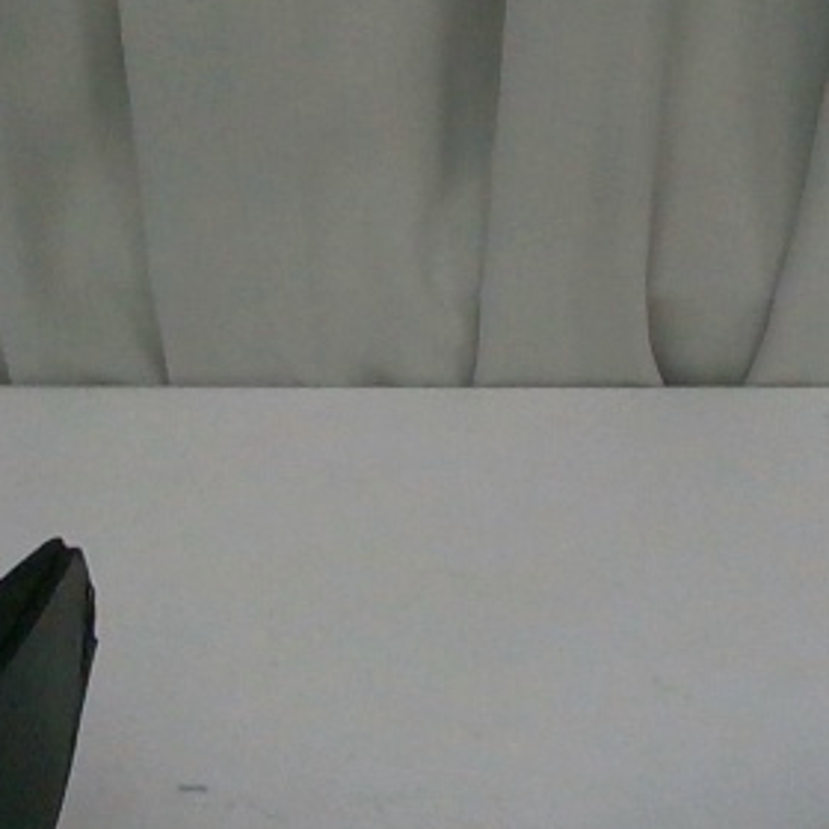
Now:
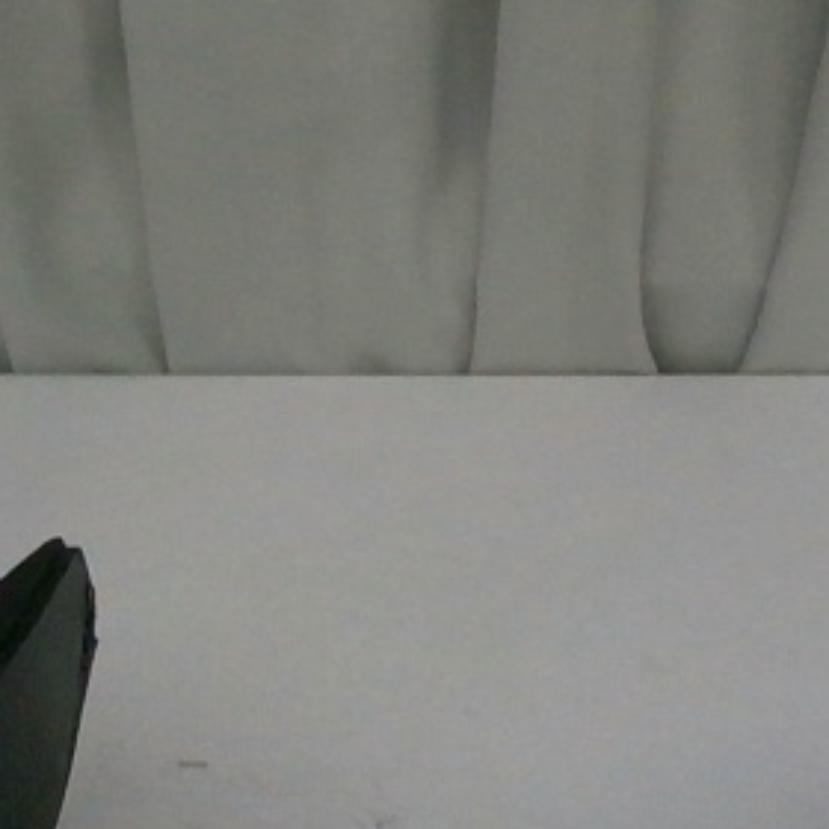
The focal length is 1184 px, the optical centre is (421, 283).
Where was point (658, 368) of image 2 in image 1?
[664, 380]
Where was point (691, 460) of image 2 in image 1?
[697, 474]
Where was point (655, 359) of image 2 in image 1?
[661, 371]
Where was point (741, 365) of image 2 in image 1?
[748, 377]
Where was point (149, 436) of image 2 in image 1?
[149, 450]
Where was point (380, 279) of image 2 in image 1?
[383, 291]
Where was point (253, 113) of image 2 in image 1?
[254, 124]
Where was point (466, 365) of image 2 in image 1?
[469, 378]
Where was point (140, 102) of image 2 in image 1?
[140, 112]
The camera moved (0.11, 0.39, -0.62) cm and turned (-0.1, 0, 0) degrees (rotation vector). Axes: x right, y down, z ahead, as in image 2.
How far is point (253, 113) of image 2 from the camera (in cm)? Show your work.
In image 1: (254, 124)
Lens distortion: small
With the camera's turn undone = (254, 124) rotated by (0.1, 0, 0) degrees = (254, 122)
Parallax in y = 122 - 113 = 9 px, too small to triangulate
Estimated depth ≈ 46.7 cm
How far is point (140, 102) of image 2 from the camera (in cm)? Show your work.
In image 1: (140, 112)
Lens distortion: small
With the camera's turn undone = (140, 112) rotated by (0.1, 0, 0) degrees = (140, 110)
Parallax in y = 110 - 102 = 8 px, too small to triangulate
Estimated depth ≈ 46.4 cm
